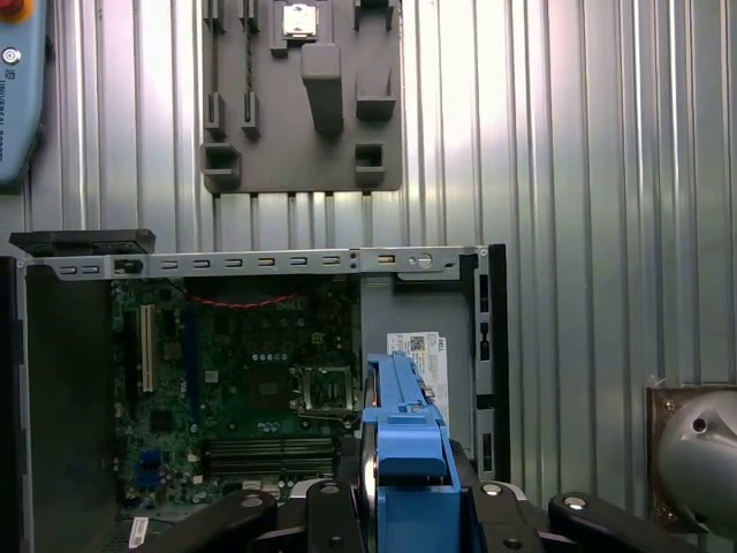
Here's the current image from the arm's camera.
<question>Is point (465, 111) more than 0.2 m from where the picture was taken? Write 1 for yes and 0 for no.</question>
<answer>1</answer>
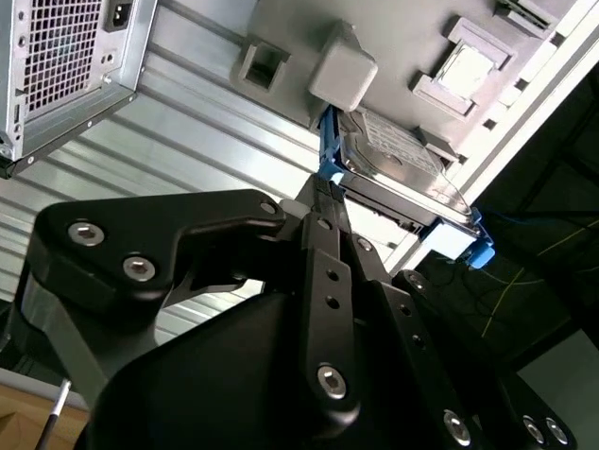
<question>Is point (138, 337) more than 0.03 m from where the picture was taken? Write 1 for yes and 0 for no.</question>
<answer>1</answer>
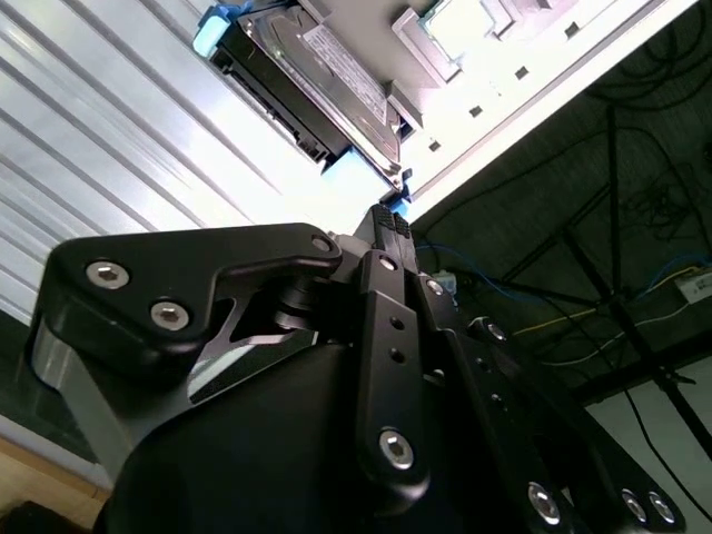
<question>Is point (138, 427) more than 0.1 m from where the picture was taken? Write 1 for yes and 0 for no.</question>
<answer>0</answer>
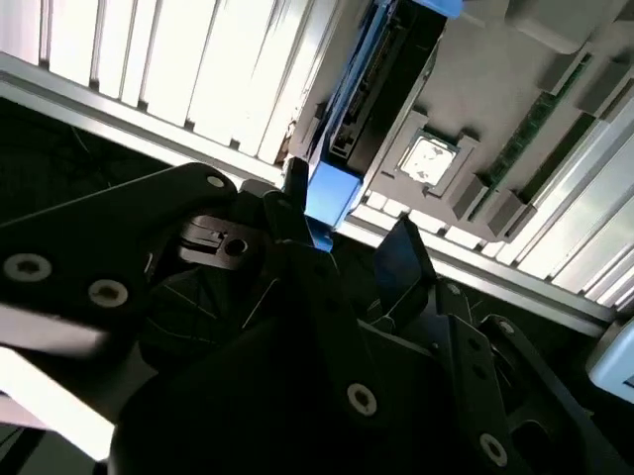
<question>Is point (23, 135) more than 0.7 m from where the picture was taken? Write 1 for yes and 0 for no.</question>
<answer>1</answer>
